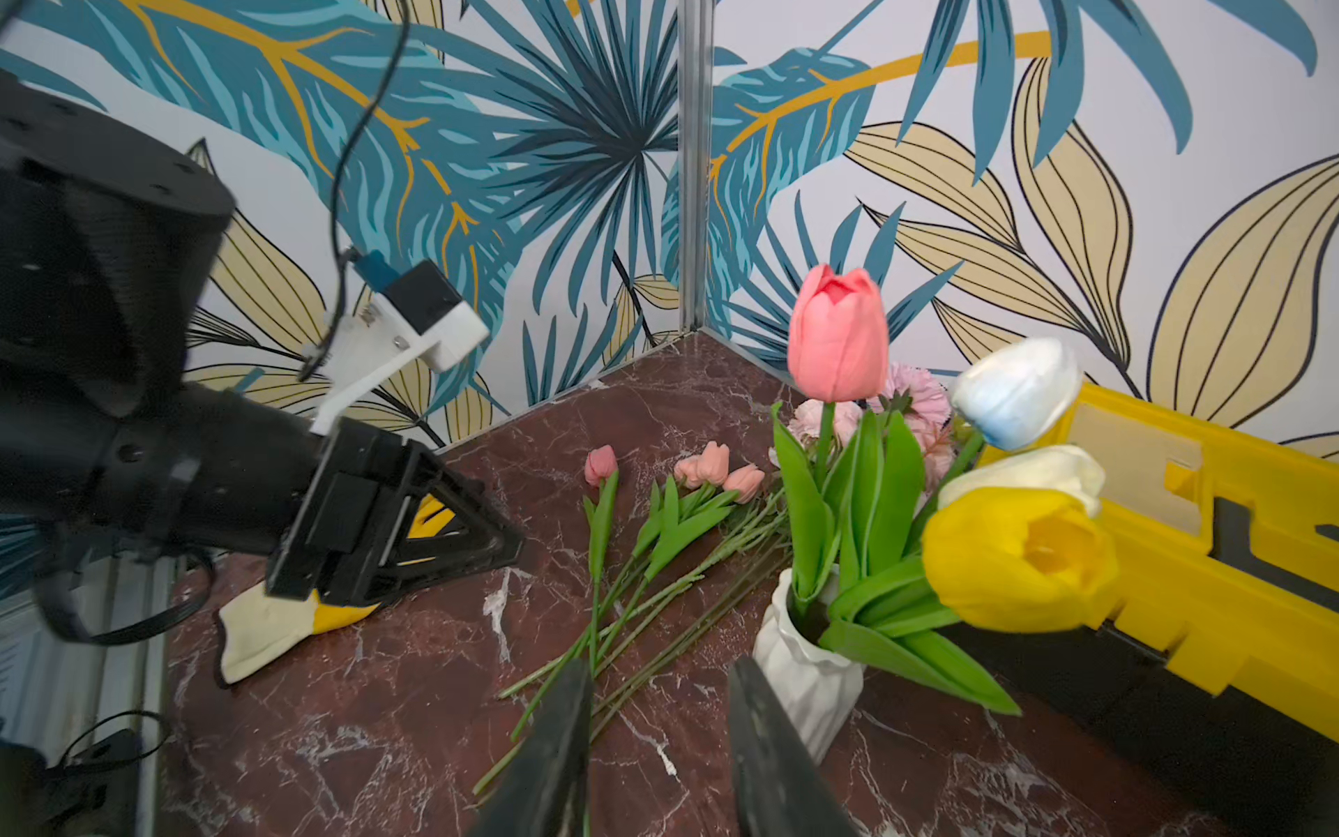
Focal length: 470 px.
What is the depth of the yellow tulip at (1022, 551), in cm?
11.2
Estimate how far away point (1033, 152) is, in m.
0.396
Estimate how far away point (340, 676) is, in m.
0.401
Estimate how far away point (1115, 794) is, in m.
0.328
